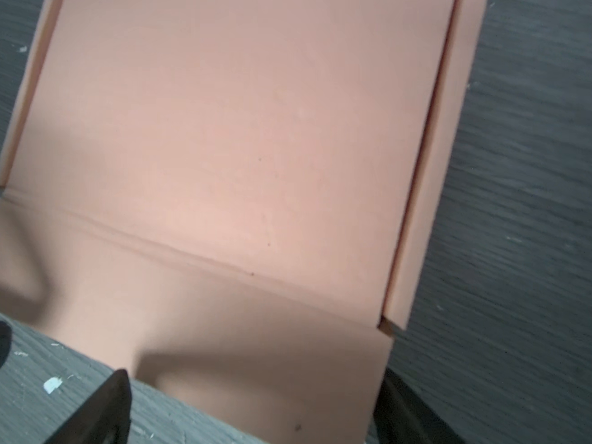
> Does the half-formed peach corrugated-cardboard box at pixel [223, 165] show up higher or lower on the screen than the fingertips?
Higher
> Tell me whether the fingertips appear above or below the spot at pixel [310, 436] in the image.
Above
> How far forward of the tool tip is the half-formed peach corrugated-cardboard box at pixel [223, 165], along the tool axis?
1.2 inches
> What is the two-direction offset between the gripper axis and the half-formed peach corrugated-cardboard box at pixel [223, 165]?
0.3 inches to the left / 2.2 inches up
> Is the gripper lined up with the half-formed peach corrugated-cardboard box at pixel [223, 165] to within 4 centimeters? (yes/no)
No
